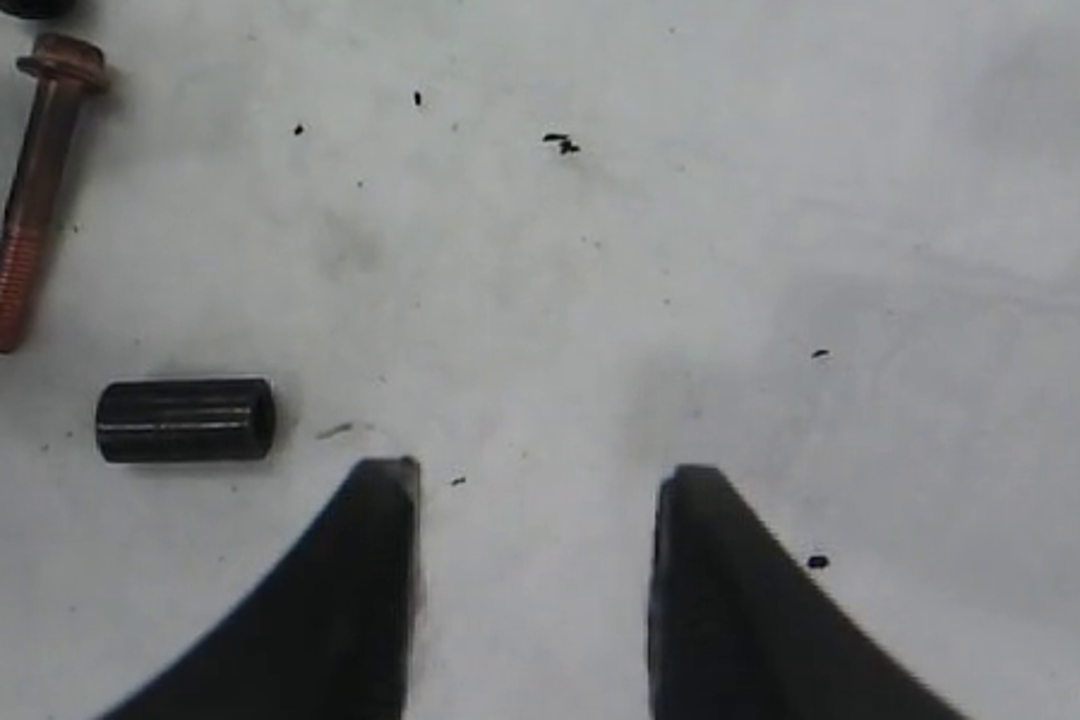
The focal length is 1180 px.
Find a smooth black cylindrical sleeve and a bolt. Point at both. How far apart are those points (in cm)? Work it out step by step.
Smooth black cylindrical sleeve: at (171, 421), depth ≈ 25.5 cm
Bolt: at (70, 68), depth ≈ 27.8 cm
Gap across the image ≈ 8.5 cm
Depth gap = 27.8 − 25.5 = 2.3 cm
Straight-line distance = √(gap across the image² + depth gap²) = √(8.5² + 2.3²) = 8.8 cm
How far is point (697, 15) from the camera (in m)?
0.28
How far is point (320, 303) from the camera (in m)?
0.27
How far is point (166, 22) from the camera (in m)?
0.29
